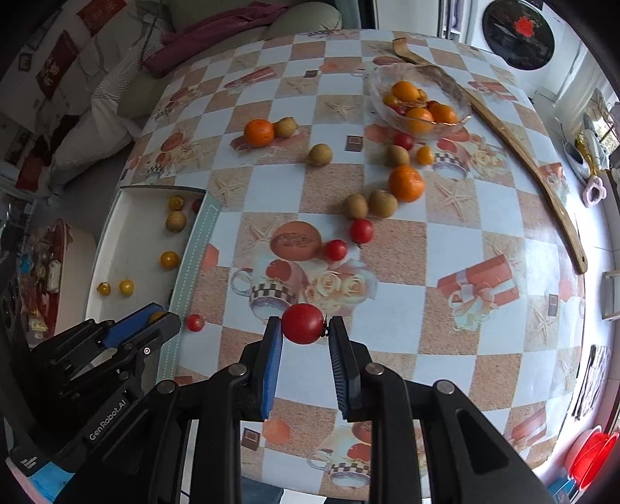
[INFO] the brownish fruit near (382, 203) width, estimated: 2.7 centimeters
